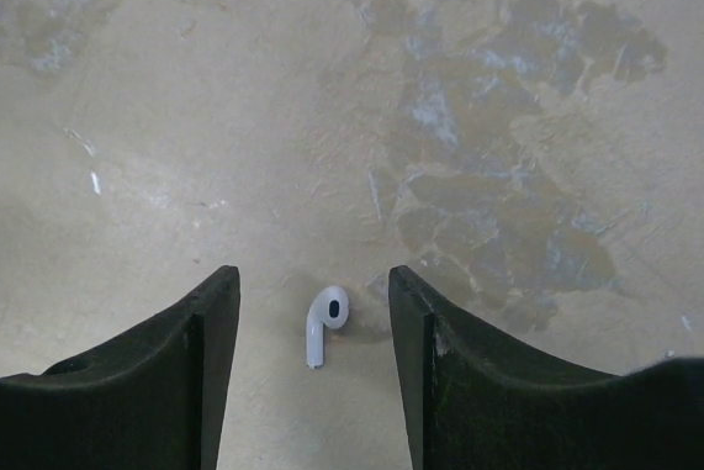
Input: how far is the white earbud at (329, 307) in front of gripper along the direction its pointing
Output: roughly 0.4in
